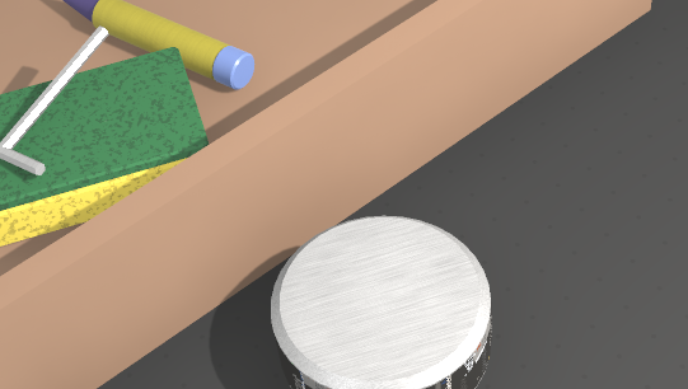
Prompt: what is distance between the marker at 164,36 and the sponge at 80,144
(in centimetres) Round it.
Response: It's about 9cm.

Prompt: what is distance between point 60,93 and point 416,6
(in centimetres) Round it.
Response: It's about 18cm.

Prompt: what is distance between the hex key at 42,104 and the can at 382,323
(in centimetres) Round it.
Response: It's about 19cm.

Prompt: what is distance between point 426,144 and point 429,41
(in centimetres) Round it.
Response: It's about 6cm.

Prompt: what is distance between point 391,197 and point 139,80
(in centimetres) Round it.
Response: It's about 13cm.

